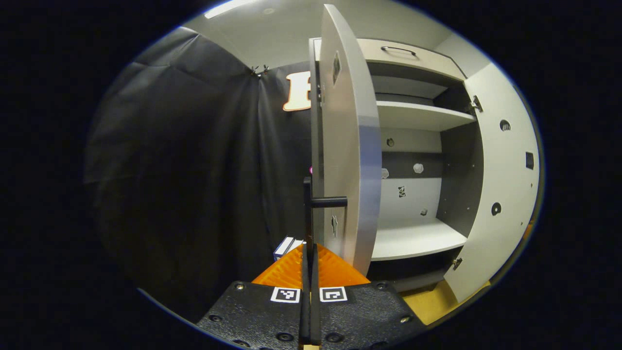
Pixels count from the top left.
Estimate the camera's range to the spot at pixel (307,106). 0.708m.
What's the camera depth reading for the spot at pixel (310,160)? 0.758m.
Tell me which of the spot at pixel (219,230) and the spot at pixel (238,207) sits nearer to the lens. The spot at pixel (219,230).
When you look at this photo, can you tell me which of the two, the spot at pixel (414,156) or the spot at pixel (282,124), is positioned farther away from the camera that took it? The spot at pixel (282,124).
